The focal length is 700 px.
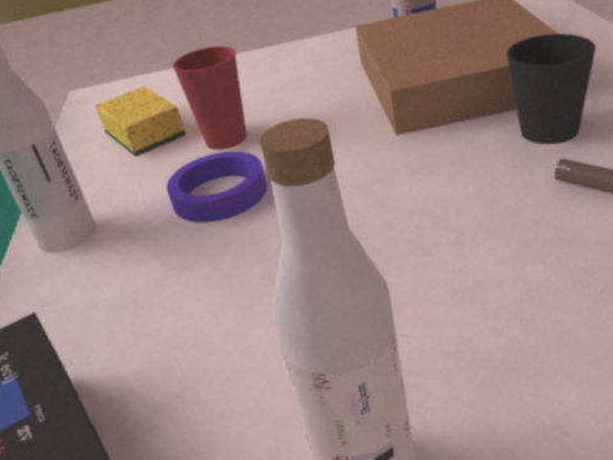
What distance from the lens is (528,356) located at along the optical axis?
479 mm

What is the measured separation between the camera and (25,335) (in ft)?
1.61

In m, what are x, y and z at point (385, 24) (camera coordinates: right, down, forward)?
(0.105, -0.273, 0.925)

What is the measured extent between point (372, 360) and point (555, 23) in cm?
78.2

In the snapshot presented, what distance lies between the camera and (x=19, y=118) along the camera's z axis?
0.63 metres

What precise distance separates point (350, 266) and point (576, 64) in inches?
16.88

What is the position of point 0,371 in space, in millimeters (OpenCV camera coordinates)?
(-199, 92, 463)

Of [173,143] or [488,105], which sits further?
[173,143]

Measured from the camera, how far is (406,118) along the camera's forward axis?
76.8 centimetres

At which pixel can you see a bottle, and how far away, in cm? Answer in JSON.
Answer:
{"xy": [336, 330], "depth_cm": 32.7}

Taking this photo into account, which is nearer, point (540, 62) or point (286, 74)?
point (540, 62)

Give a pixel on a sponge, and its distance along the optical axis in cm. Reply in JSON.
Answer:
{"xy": [141, 120], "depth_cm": 84.3}

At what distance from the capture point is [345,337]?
329 millimetres

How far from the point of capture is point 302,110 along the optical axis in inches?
34.59

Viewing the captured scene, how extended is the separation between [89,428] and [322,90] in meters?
0.61

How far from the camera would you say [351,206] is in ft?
2.22

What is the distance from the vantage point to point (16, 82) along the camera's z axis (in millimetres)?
634

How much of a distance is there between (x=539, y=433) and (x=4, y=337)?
0.36 metres
